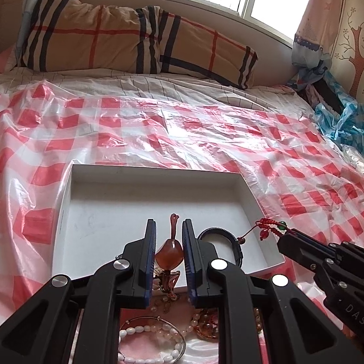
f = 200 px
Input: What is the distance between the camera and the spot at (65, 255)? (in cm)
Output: Estimated at 20.3 cm.
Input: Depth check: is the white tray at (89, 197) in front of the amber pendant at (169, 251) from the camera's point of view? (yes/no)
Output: No.
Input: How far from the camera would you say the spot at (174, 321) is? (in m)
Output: It's roughly 0.183 m from the lens.
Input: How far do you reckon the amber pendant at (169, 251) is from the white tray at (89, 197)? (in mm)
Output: That's roughly 204 mm.
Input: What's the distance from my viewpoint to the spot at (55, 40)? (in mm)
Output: Its depth is about 546 mm.
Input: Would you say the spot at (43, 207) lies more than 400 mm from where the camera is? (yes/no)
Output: No.
